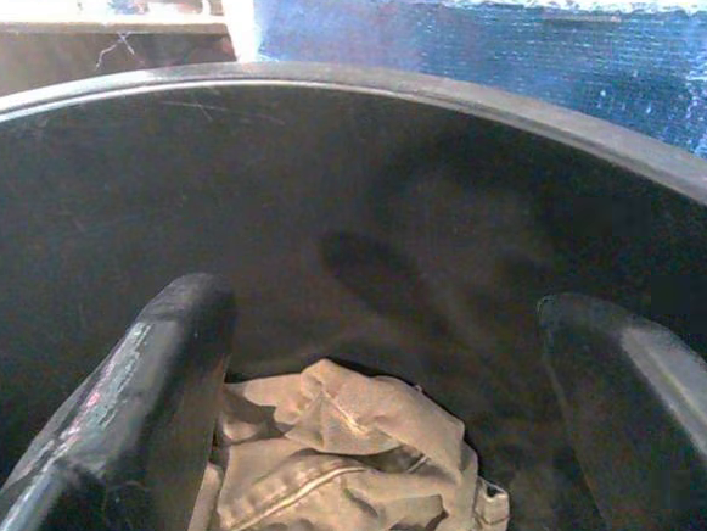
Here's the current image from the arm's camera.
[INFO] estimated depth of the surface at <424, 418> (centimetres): 22.7
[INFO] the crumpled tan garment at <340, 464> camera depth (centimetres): 22.4
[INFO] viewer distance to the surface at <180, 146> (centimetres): 15.9
